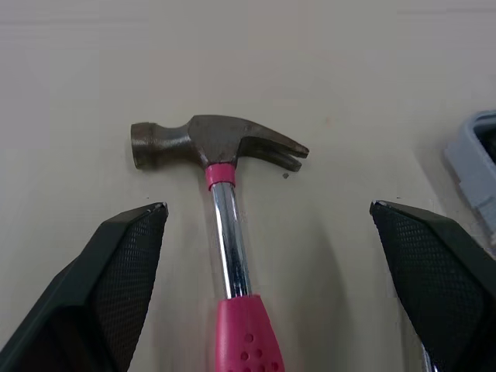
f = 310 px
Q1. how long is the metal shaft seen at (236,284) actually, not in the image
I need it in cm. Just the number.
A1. 4.7

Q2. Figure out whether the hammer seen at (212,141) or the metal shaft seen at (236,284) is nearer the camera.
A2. metal shaft

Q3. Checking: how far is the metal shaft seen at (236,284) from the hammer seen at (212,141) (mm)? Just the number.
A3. 64

